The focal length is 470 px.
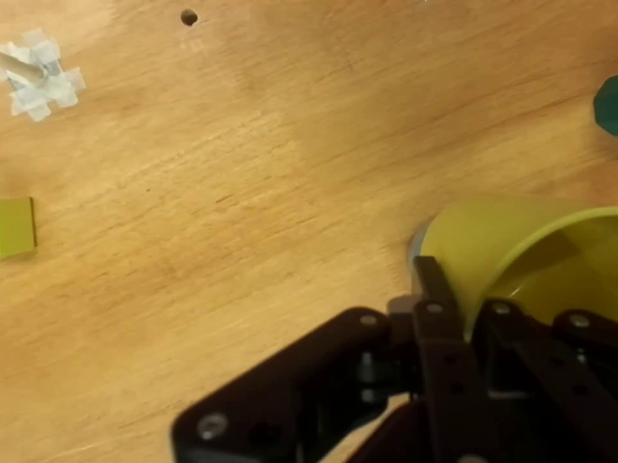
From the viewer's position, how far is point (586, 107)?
291 mm

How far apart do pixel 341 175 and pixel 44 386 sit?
0.808ft

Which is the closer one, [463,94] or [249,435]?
[249,435]

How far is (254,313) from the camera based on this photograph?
322 millimetres

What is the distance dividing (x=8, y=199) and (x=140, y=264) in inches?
3.26

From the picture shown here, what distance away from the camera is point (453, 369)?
0.09 m

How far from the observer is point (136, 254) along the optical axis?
0.32 m

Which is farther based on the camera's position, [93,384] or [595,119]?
[93,384]

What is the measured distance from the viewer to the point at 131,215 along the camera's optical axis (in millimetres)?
316

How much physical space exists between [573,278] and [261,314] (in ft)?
0.65

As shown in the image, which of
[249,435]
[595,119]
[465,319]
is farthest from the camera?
[595,119]

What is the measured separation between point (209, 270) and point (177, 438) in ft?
0.79

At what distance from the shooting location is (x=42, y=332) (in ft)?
1.08

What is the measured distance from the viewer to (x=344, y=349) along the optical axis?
0.352ft

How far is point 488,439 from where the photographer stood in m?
0.07

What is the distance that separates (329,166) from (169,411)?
0.20m

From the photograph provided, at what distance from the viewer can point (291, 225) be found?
1.024 feet

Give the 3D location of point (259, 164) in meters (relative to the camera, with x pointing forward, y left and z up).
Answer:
(0.307, 0.031, 0.043)

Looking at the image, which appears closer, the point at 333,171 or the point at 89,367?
the point at 333,171

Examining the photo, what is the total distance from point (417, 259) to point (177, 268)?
0.661 feet

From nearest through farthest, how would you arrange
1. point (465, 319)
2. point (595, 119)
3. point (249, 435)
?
point (249, 435) → point (465, 319) → point (595, 119)

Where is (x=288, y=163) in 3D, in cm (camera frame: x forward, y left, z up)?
(30.6, 1.3, 4.4)

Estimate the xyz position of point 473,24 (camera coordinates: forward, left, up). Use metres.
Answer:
(0.287, -0.102, 0.129)
